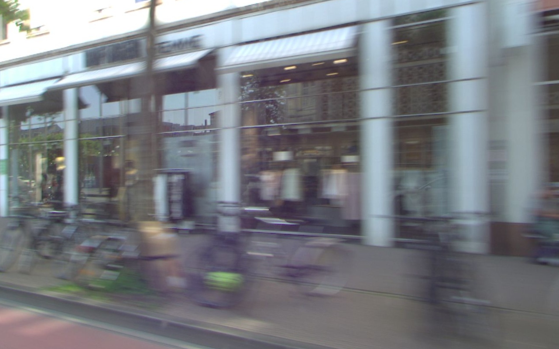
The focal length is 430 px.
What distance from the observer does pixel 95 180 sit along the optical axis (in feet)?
44.0

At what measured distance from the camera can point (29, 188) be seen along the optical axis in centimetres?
1440

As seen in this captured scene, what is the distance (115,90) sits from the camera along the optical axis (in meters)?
15.2

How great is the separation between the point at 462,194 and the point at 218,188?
5.41 meters

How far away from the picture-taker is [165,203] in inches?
412

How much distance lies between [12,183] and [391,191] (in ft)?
41.3

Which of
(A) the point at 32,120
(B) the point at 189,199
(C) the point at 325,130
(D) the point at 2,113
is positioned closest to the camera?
(B) the point at 189,199

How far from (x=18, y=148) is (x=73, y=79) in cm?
449

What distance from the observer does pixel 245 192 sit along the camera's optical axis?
11.6 metres

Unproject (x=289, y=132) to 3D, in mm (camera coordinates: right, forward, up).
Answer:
(405, 18466, 1740)

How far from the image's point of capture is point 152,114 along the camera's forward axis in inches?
221

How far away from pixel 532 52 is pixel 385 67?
2465mm

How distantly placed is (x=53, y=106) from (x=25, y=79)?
2192 millimetres

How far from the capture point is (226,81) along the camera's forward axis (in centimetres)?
1041

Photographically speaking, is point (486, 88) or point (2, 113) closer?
point (486, 88)

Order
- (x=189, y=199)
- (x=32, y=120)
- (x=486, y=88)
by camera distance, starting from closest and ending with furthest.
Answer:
(x=486, y=88)
(x=189, y=199)
(x=32, y=120)

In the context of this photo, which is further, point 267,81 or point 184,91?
point 267,81

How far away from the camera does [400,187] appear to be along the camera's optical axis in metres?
9.10

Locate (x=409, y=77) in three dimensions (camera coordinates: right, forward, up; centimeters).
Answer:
(417, 1455, 305)

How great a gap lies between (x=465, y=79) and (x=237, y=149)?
16.3 ft

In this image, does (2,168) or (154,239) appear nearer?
(154,239)

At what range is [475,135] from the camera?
841 centimetres

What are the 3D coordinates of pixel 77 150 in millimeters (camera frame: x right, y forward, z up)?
(-6186, 12469, 686)
